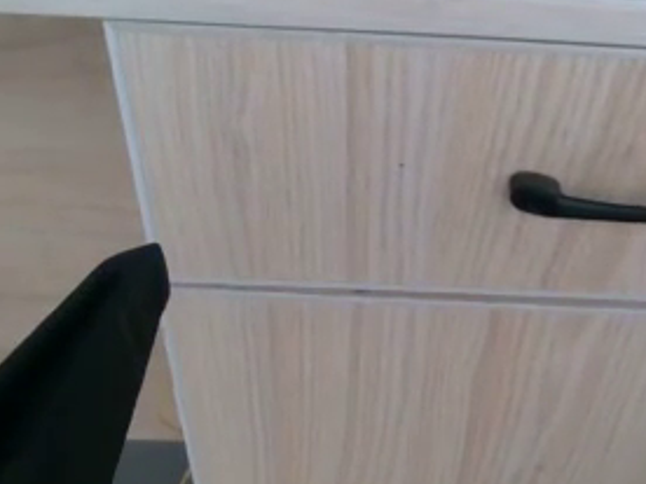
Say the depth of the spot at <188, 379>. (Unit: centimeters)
Its depth is about 40.7 centimeters.
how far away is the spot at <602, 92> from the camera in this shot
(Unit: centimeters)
Approximately 28.0 centimeters.
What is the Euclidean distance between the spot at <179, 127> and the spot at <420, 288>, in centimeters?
I'd say 12.5 centimeters.
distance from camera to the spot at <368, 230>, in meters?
0.331 meters.
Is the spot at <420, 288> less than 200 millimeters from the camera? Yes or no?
No
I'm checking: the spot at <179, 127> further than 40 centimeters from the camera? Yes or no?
No
